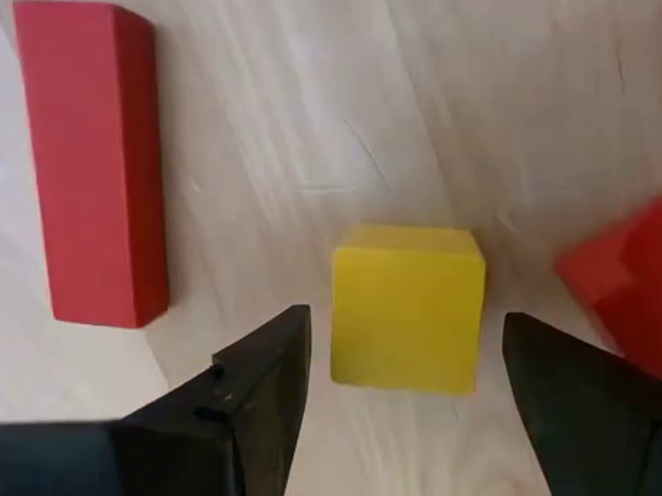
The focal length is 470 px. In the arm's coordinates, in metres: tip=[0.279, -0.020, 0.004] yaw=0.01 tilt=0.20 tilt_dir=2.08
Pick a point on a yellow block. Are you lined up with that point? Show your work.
Yellow block: at (406, 306)
Going straight down, the gripper lands at: (420, 334)
Offset right in the image: about -0.003 m
Offset up in the image: about 0.012 m
Image right, in the arm's axes = (cos(yaw), sin(yaw)) = (cos(0.01), sin(0.01)) = (1.000, 0.010)
Image up, in the arm's axes = (-sin(yaw), cos(yaw)) = (-0.010, 1.000)
Move = offset right * image right + offset up * image up = -0.003 * (1.000, 0.010) + 0.012 * (-0.010, 1.000) = (-0.003, 0.012) m
Target = tip + move = (0.279, -0.020) + (-0.003, 0.012) = (0.276, -0.008) m
Length of the move = sqrt((-0.003)^2 + 0.012^2) = 0.012 m
Lined up (within 0.02 m)? 0.012 < 0.02, so yes
